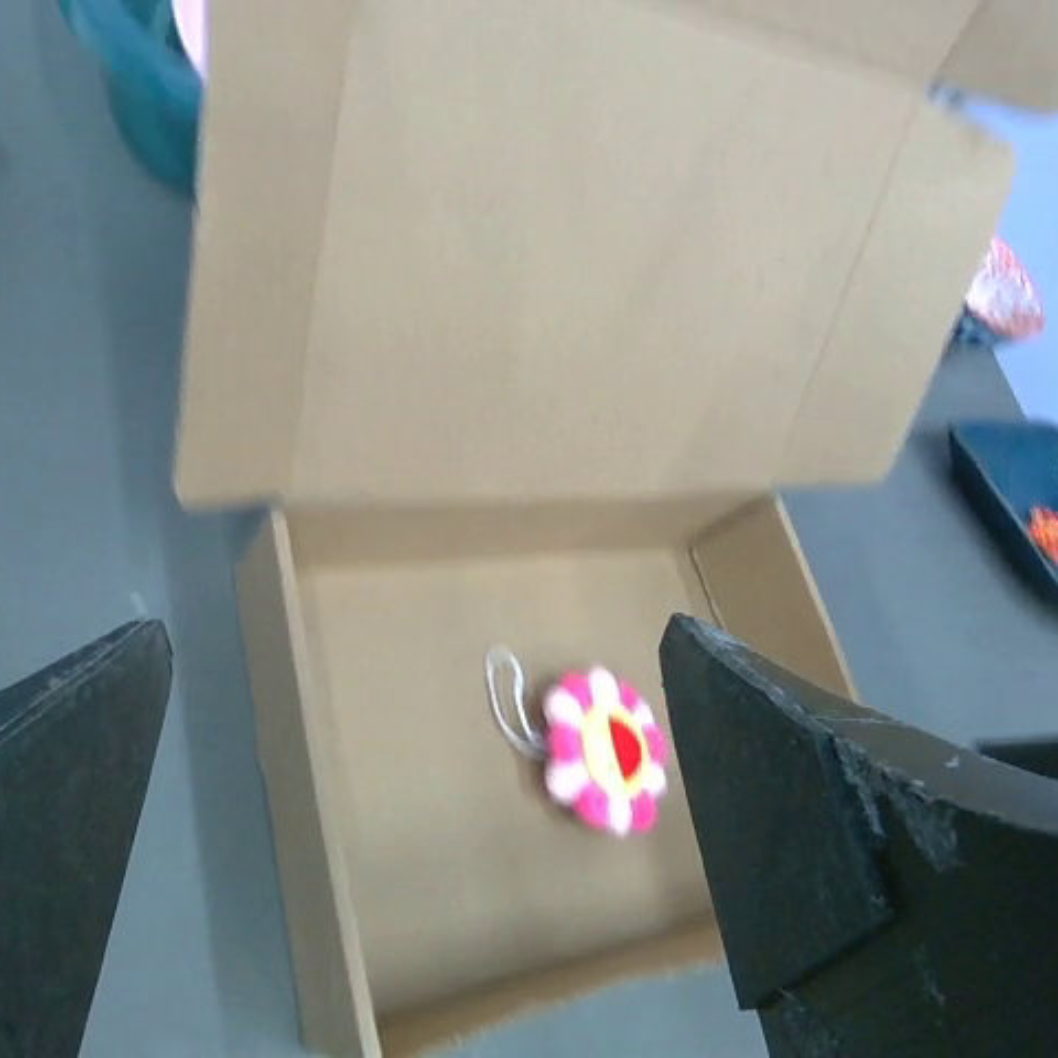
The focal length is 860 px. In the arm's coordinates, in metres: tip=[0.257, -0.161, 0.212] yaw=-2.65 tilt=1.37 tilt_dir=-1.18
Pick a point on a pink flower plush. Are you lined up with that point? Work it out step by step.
Pink flower plush: at (607, 748)
Going straight down, the gripper lands at: (188, 814)
Gap right in the image ≈ 0.171 m
Gap up in the image ≈ 0.035 m
Image right, in the arm's axes = (cos(yaw), sin(yaw)) = (cos(-2.65), sin(-2.65)) = (-0.882, -0.472)
Image up, in the arm's axes = (-sin(yaw), cos(yaw)) = (0.472, -0.882)
Move = gap right × image right + gap up × image up = 0.171 × (-0.882, -0.472) + 0.035 × (0.472, -0.882) = (-0.134, -0.112) m
New position = tip + move = (0.257, -0.161) + (-0.134, -0.112) = (0.123, -0.273) m
Distance to move = √((-0.134)² + (-0.112)²) = 0.175 m
Lined up (within 0.02 m)? 0.175 ≥ 0.02, so no
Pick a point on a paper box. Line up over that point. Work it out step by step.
Paper box: at (574, 276)
Going straight down, the gripper lands at: (188, 814)
Gap right in the image ≈ 0.094 m
Gap up in the image ≈ 0.175 m
Image right, in the arm's axes = (cos(yaw), sin(yaw)) = (cos(-2.65), sin(-2.65)) = (-0.882, -0.472)
Image up, in the arm's axes = (-sin(yaw), cos(yaw)) = (0.472, -0.882)
Move = gap right × image right + gap up × image up = 0.094 × (-0.882, -0.472) + 0.175 × (0.472, -0.882) = (0.000, -0.199) m
New position = tip + move = (0.257, -0.161) + (0.000, -0.199) = (0.257, -0.360) m
Distance to move = √(0.000² + (-0.199)²) = 0.199 m
Lined up already (within 0.02 m)? 0.199 ≥ 0.02, so no
